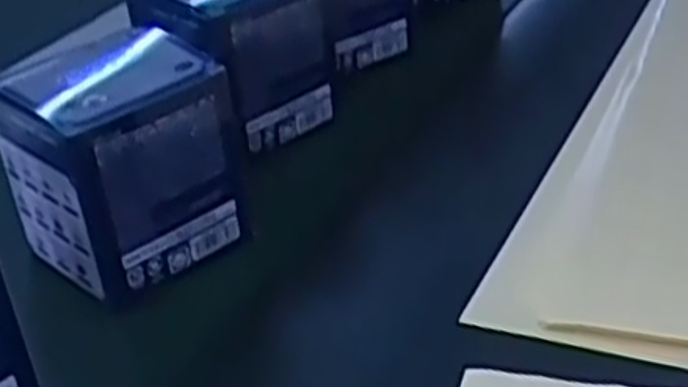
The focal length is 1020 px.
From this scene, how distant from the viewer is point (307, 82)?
58.1 centimetres

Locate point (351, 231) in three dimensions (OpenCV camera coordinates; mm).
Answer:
(5, 22, 603)

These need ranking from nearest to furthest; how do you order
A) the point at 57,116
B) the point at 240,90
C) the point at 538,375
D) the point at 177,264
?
the point at 538,375 < the point at 57,116 < the point at 177,264 < the point at 240,90

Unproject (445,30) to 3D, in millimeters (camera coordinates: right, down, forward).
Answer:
(74, -118, 745)

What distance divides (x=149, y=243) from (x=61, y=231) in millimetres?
40

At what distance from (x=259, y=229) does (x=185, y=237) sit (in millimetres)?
53

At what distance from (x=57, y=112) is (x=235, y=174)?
0.10 meters

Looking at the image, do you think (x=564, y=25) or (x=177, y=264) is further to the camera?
(x=564, y=25)

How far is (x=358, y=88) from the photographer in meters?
0.65

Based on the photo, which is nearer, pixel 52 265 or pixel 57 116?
pixel 57 116

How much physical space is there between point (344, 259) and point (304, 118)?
0.273ft

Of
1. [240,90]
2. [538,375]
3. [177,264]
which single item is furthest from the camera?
[240,90]

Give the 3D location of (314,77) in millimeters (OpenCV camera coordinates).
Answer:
(-17, -65, 581)

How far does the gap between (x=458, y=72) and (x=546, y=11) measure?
0.08 meters

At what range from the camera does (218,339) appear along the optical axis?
1.584ft

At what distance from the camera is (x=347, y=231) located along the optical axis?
0.60 m

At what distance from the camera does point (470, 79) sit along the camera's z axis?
77.3 centimetres

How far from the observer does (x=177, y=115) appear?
44.5 cm

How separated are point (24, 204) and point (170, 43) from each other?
102 mm

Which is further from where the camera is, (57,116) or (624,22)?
(624,22)

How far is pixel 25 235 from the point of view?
49.6 cm

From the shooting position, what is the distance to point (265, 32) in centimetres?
54.4

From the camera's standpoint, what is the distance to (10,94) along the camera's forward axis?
1.449 feet
